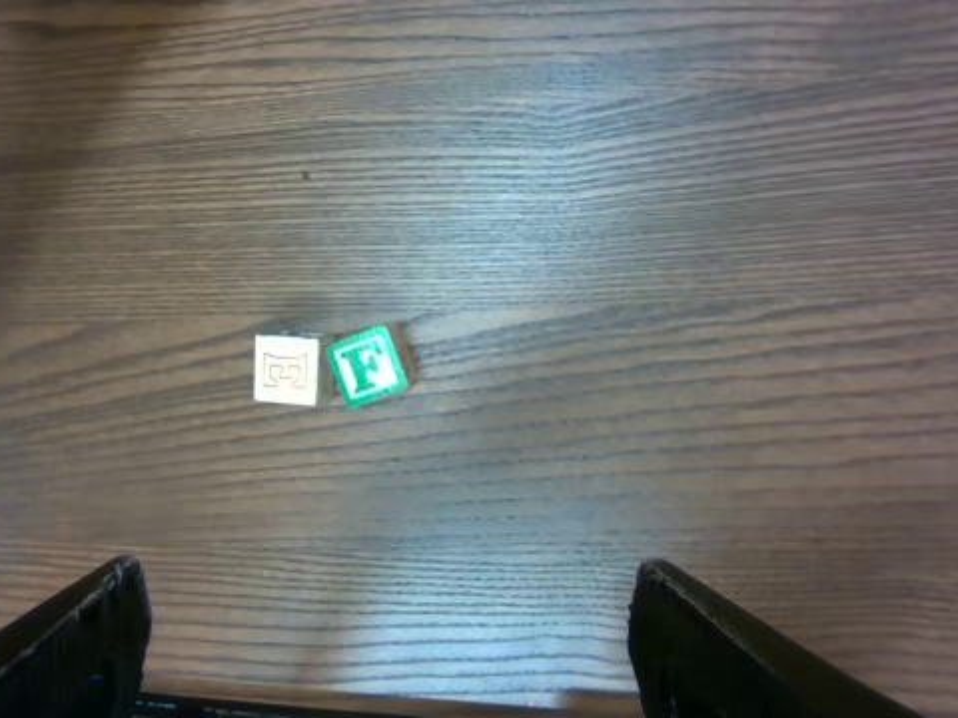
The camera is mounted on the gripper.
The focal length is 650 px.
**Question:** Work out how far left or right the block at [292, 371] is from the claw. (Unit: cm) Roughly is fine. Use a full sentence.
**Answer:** The left/right displacement of the block at [292, 371] relative to the tool tip is 4 centimeters left.

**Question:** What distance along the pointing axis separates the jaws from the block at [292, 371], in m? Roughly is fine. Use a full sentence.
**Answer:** The gripper's remaining advance to be level with the block at [292, 371] is 0.19 meters.

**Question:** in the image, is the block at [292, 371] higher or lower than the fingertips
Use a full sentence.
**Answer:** In the image, the block at [292, 371] appears higher than the fingertips.

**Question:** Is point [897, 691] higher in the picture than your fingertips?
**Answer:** No.

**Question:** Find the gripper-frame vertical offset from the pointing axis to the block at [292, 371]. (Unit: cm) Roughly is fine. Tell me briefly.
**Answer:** It's 6 centimeters down.

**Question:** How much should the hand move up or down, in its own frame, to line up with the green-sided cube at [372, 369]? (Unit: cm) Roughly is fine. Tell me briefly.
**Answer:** It's 5 centimeters down in the gripper's frame.

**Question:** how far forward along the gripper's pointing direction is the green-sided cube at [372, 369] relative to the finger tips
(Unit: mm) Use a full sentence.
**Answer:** For the fingertips to be even with the green-sided cube at [372, 369], the arm must advance 184 millimeters.

